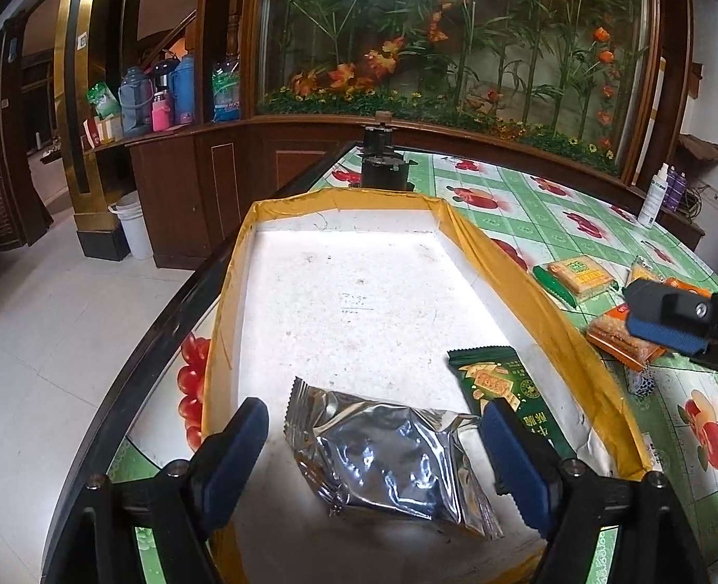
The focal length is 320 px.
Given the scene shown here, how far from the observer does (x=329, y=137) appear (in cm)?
124.0

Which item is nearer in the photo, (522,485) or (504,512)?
(522,485)

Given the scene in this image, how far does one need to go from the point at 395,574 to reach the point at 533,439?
8.2 centimetres

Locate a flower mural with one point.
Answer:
[457,41]

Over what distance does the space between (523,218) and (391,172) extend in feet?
0.678

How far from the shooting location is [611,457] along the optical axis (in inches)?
4.30

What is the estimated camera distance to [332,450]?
121 millimetres

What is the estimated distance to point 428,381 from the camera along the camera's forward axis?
0.181 metres

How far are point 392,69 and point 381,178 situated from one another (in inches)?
42.01

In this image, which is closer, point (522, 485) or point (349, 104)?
point (522, 485)

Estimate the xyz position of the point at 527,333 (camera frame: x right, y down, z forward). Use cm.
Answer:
(11.4, 2.7, 19.6)

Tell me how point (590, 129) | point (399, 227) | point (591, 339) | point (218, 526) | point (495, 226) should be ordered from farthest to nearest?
point (590, 129) > point (495, 226) > point (399, 227) > point (591, 339) > point (218, 526)

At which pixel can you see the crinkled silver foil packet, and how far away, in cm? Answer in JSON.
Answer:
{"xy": [390, 464], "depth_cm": 11.6}

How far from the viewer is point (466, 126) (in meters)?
1.193

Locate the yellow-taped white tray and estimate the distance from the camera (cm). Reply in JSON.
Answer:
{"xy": [535, 297], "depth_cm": 19.0}

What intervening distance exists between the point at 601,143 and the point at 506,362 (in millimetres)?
1580

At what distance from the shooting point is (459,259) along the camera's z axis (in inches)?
11.03

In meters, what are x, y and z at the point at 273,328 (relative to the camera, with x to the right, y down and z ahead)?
(-0.055, 0.023, 0.199)

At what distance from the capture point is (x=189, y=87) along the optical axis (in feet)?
3.648

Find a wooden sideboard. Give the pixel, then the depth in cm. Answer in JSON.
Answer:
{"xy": [171, 182], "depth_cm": 124.5}

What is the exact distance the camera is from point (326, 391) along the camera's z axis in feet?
0.519
